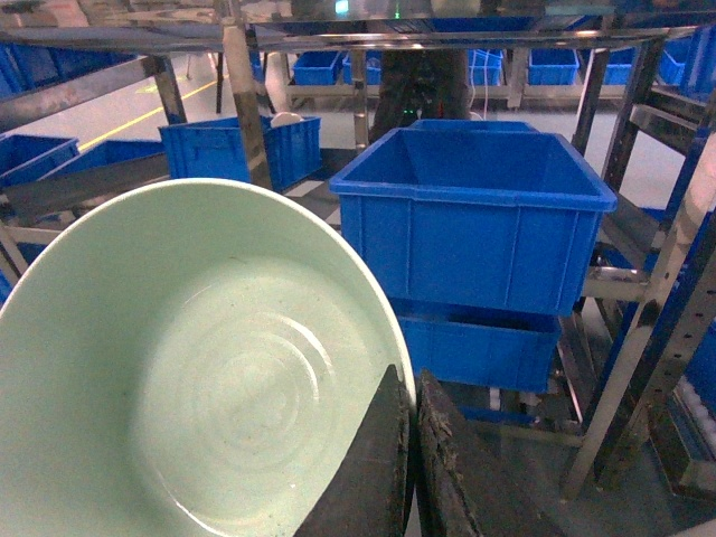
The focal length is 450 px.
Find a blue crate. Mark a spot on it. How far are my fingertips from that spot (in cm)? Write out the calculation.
Where the fingertips would meet: pixel (407, 378), depth ≈ 10.1 cm
Blue crate: pixel (459, 217), depth ≈ 56.6 cm
Forward = object depth - fingertip depth = 56.6 - 10.1 = 46.5 cm
Right of the fingertips ≈ 10.7 cm
Down from the fingertips ≈ -9.7 cm
Total distance = sqrt(forward^2 + right^2 + down^2) = sqrt(46.5^2 + 10.7^2 + (-9.7)^2) = 48.7 cm
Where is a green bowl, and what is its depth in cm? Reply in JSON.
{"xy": [199, 344], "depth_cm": 15.2}
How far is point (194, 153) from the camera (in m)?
1.121
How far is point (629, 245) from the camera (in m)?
0.842
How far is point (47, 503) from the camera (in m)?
0.131
